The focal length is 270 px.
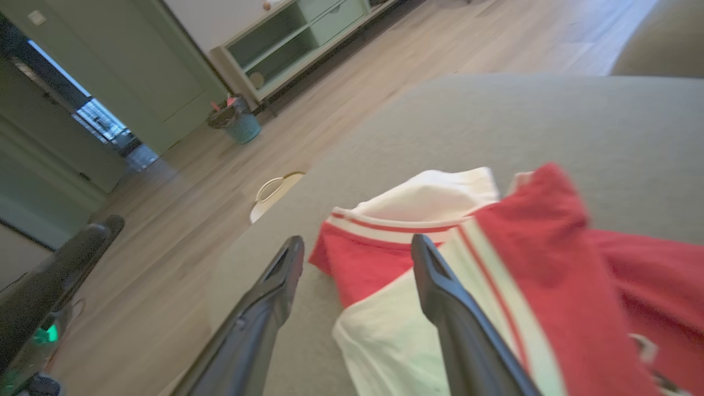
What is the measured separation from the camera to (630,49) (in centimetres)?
35.5

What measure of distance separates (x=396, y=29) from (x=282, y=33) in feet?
2.470

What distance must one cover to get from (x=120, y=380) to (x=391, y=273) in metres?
1.195

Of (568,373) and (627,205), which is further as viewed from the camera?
(627,205)

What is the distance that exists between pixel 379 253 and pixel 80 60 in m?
2.913

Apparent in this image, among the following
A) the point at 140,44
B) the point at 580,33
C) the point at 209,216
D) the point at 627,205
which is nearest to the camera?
the point at 627,205

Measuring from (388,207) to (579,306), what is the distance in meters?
0.127

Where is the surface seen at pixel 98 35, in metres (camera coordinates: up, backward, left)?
(1.201, -1.934, 1.893)

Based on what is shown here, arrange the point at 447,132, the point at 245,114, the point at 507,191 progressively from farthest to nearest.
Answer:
1. the point at 245,114
2. the point at 447,132
3. the point at 507,191

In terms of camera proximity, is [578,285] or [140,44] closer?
[578,285]

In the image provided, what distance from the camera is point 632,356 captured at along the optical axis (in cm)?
11.0

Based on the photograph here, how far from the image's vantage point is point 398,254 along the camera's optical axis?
19.6 cm

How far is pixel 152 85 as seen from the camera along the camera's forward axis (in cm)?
221.8

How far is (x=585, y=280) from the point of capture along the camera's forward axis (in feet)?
0.425

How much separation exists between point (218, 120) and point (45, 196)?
1710 millimetres

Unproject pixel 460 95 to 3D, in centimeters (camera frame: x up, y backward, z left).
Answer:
(13.3, -36.2, -14.5)

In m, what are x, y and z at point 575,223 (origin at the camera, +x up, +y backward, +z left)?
(-0.015, -0.148, -0.123)

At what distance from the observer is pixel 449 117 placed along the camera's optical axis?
13.16 inches

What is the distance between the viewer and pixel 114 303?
1.235 metres

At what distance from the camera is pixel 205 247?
1.153 metres

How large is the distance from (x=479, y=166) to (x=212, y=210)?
1.379 meters

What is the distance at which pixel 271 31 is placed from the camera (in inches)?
67.03

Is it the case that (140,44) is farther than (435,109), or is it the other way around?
(140,44)
